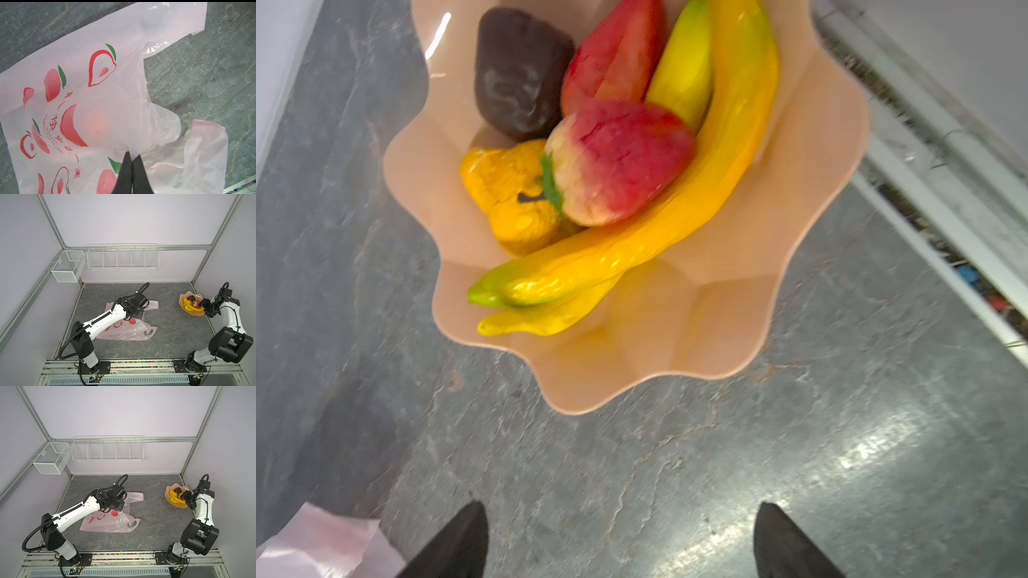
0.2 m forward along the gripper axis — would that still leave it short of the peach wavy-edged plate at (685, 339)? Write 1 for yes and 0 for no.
0

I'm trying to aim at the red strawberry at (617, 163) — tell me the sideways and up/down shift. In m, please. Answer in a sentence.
Translate 0.001 m right and 0.071 m up.

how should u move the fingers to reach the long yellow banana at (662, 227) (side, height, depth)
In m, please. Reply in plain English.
0.024 m right, 0.041 m up and 0.126 m forward in the hand's frame.

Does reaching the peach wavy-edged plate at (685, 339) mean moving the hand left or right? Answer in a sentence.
Pretty sure it's right.

